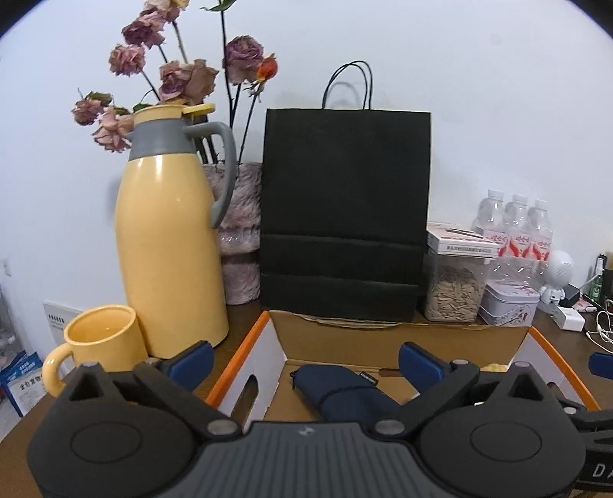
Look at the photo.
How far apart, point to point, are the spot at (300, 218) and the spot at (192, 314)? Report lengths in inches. About 8.4 in apart.
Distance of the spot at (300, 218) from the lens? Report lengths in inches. It's 16.8 in away.
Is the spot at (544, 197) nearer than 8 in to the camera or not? nope
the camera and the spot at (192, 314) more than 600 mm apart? nope
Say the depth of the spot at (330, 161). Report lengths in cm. Looks like 39.4 cm.
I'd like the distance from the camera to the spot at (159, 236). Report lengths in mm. Approximately 284 mm.
